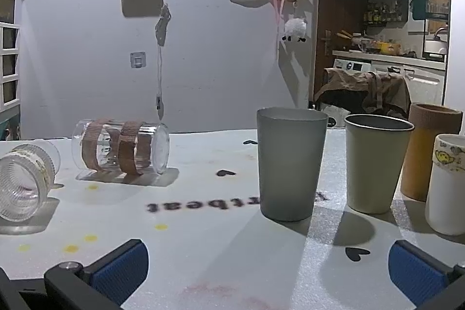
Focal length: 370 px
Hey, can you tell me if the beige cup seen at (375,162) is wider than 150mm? no
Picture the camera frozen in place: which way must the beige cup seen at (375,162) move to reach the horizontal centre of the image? left
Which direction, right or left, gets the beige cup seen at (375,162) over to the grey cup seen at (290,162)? left
